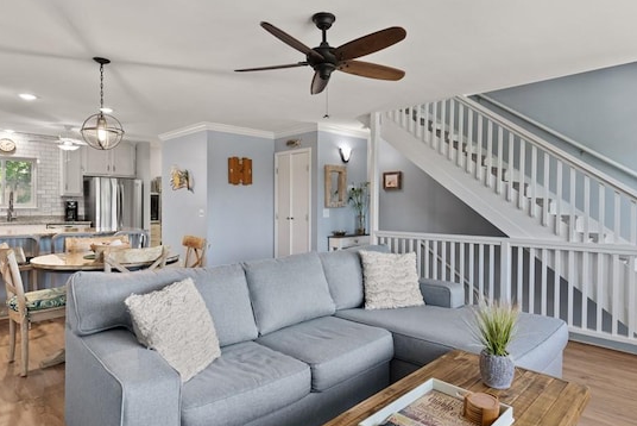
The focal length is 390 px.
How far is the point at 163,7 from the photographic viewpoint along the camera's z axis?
2420 millimetres

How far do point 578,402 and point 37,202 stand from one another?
7.99 metres

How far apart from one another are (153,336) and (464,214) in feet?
15.4

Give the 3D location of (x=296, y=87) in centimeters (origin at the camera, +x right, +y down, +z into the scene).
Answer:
(-22, -128, 401)

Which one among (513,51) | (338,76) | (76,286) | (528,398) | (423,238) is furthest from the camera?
(423,238)

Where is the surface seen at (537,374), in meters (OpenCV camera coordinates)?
(1.03, 0.76, 1.78)

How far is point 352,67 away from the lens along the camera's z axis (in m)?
2.53

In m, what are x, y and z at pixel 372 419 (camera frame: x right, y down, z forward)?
(0.19, 0.72, 1.35)

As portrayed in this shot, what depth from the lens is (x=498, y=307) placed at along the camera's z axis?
1.73 metres

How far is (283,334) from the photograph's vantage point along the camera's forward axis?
2442mm

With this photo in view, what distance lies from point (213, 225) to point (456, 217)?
3599 mm

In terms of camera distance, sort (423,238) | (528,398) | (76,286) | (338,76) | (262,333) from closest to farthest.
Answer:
(528,398), (76,286), (262,333), (338,76), (423,238)

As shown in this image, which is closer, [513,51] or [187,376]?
[187,376]

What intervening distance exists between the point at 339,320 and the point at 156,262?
5.72 feet

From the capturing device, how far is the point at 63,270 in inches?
130

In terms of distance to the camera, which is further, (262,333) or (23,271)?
(23,271)

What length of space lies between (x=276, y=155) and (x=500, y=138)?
12.2ft

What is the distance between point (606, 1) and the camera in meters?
2.22

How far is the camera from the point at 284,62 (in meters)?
3.28

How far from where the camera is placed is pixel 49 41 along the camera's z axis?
9.67ft

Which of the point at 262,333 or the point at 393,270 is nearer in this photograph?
the point at 262,333

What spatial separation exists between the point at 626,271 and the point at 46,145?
844 cm

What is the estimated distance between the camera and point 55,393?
2.71 meters
